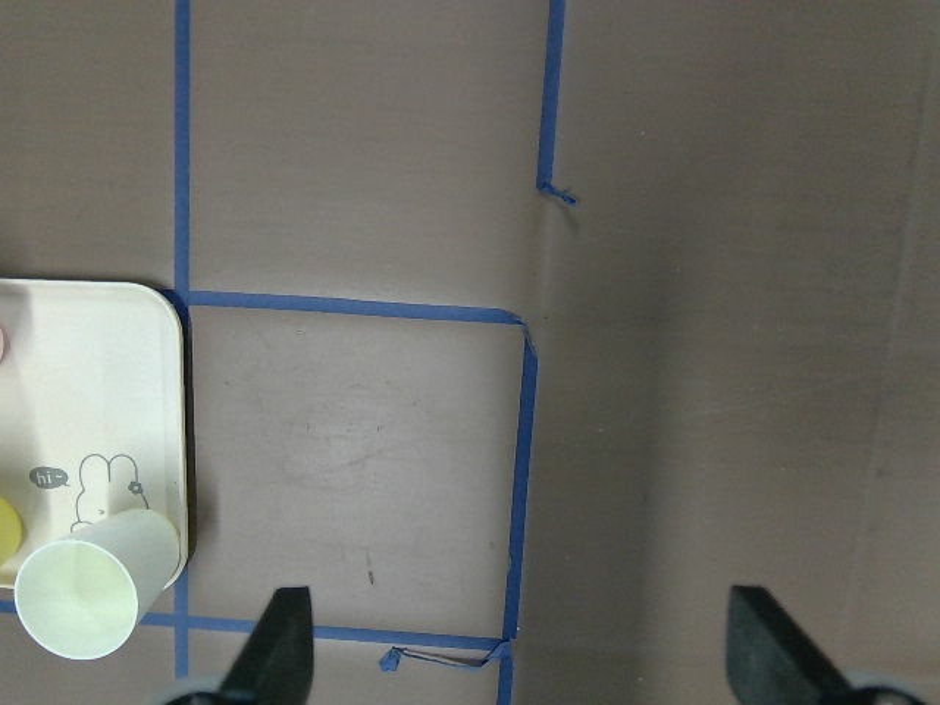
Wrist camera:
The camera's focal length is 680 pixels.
Question: If the goal is alignment with the printed rabbit drawing, is the correct sideways move for the gripper right or left?
Answer: Left.

Question: Considering only straight-line distance, is the white cup within 8 inches of the gripper's fingertips?
Answer: Nope.

Question: vertically in the picture, does the white cup go down or up to reach the printed rabbit drawing?
Answer: Up.

